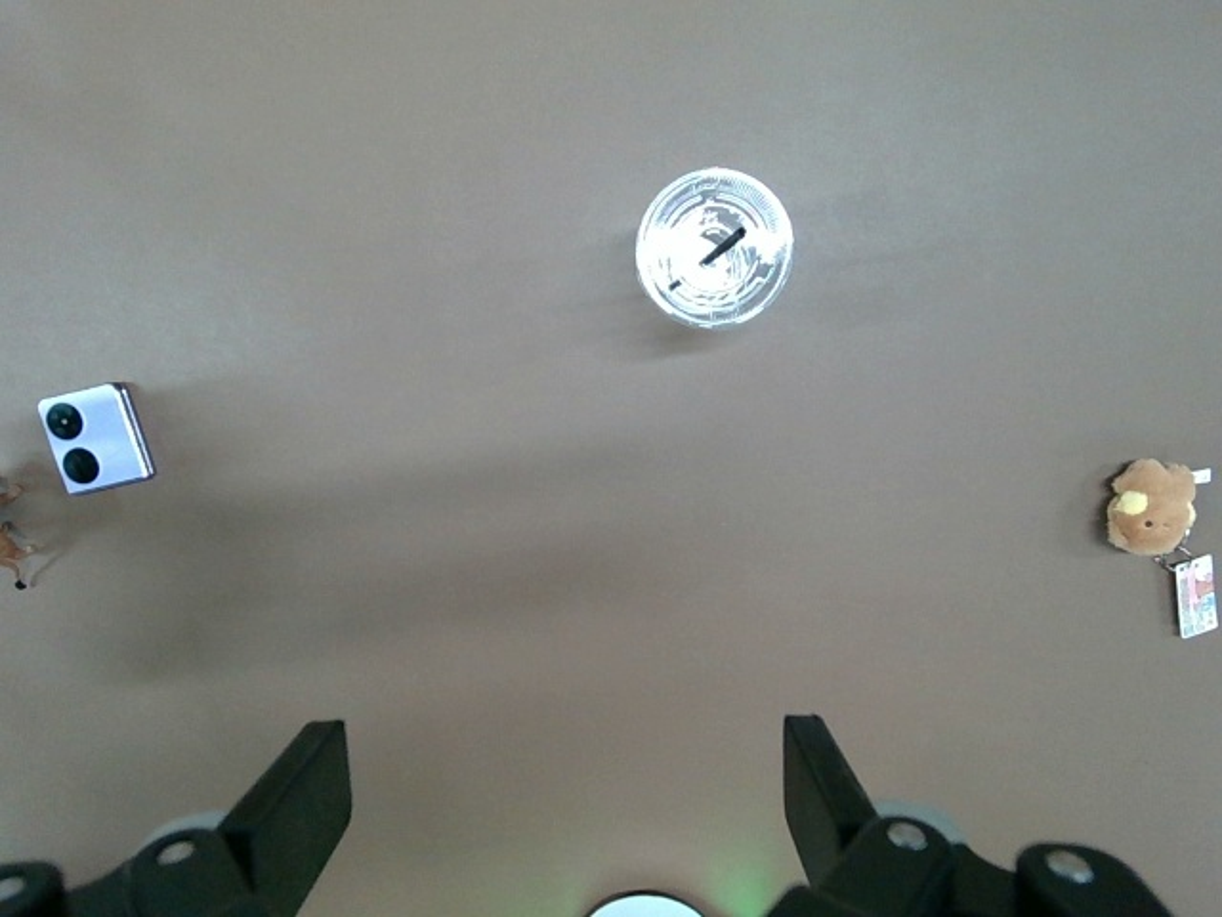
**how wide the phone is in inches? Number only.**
3.0

